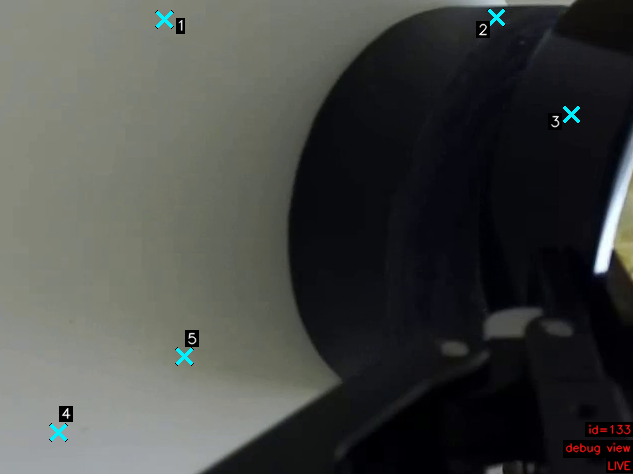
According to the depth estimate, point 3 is 158 millimetres from the camera.
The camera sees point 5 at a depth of 220 millimetres.
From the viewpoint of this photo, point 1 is 197 millimetres away.
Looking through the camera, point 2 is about 213 millimetres away.
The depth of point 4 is 204 millimetres.
